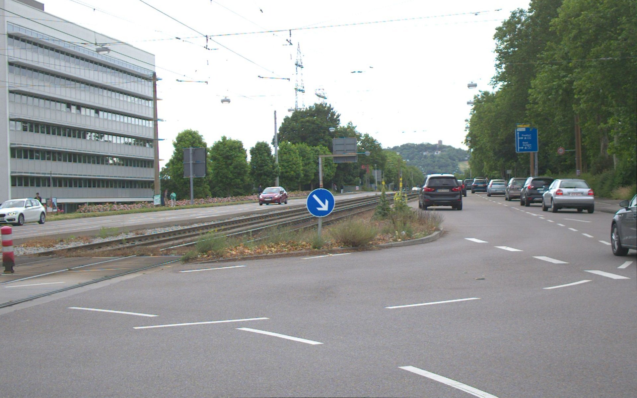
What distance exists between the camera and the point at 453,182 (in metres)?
49.4

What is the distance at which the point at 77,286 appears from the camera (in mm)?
16745

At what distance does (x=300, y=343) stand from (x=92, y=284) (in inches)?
288

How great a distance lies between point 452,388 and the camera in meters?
8.18

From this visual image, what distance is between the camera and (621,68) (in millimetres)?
58300

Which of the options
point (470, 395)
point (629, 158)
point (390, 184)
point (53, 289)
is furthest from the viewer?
point (629, 158)

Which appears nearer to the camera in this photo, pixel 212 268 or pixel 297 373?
pixel 297 373

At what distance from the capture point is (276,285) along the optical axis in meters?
16.3

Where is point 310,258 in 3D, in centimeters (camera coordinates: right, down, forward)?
(-11, 117, 2101)

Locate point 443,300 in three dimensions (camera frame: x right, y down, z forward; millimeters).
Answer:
(1566, 1291, 14025)

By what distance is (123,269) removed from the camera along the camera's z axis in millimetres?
19926

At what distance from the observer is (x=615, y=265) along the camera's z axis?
18.9 metres

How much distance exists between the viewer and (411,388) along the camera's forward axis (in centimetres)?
819

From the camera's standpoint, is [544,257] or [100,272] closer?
[100,272]

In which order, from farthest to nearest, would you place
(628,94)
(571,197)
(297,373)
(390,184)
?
1. (628,94)
2. (571,197)
3. (390,184)
4. (297,373)

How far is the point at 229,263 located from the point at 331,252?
2.76 metres

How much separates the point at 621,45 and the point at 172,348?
52.0m

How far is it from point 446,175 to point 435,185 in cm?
64

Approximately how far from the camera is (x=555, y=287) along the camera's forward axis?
15.5 meters

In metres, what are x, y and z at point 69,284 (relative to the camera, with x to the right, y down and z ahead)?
(-3.70, 1.33, 17.00)

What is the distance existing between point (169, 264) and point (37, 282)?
3579 mm

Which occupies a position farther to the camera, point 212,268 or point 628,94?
point 628,94

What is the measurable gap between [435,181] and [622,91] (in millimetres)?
14114
